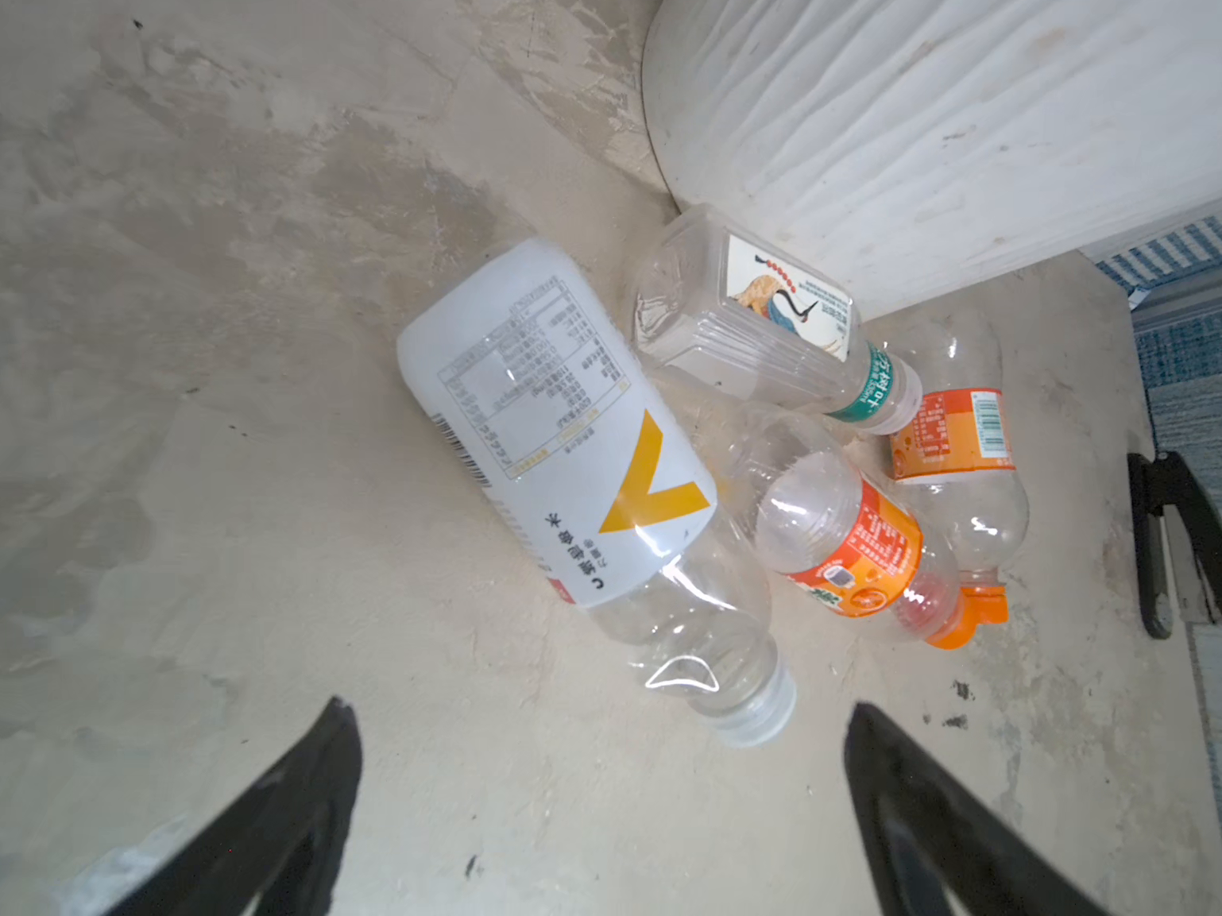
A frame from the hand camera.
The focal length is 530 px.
What's the depth of the orange-label bottle near (857, 583) in this frame?
Its depth is about 22 centimeters.
Whats the length of the white-labelled bottle near (518, 368)
It's 18 centimeters long.
What's the white-labelled bottle near (518, 368)'s width?
6 centimeters, roughly.
